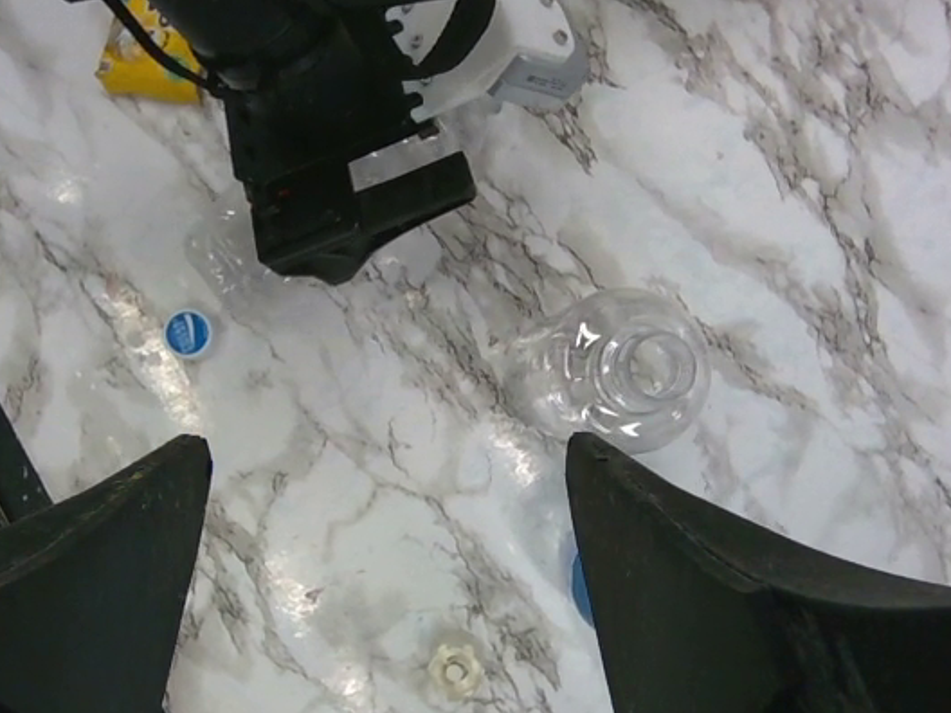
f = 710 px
If the arm must stay on the far side of the pale cap at pixel (454, 667) from the blue-and-white cap at pixel (188, 332), which side of the pale cap at pixel (454, 667) should it be on, left or right?
Answer:
right
A gripper sweeps horizontally across the image from the right edge to the left edge. Which does it pass first, the blue-and-white cap at pixel (188, 332) or the pale cap at pixel (454, 667)?
Answer:
the pale cap
